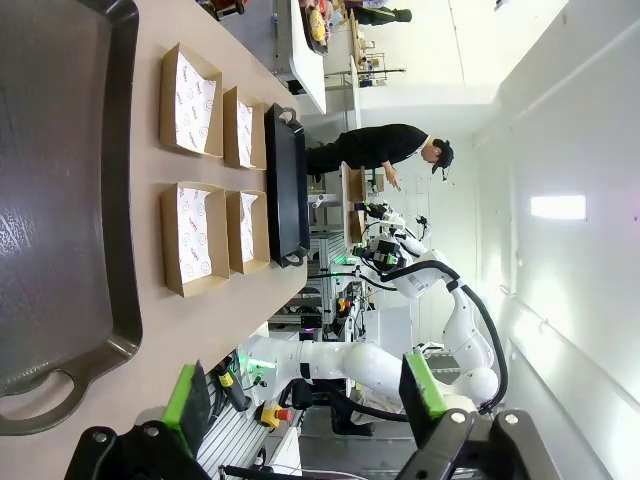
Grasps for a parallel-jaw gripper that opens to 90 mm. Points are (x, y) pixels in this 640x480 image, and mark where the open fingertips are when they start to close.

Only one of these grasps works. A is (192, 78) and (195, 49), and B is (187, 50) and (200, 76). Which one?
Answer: A

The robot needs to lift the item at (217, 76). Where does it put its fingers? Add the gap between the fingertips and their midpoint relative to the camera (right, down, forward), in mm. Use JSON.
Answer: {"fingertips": [[189, 44], [191, 78]], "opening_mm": 54, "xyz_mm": [-189, -270, 463]}

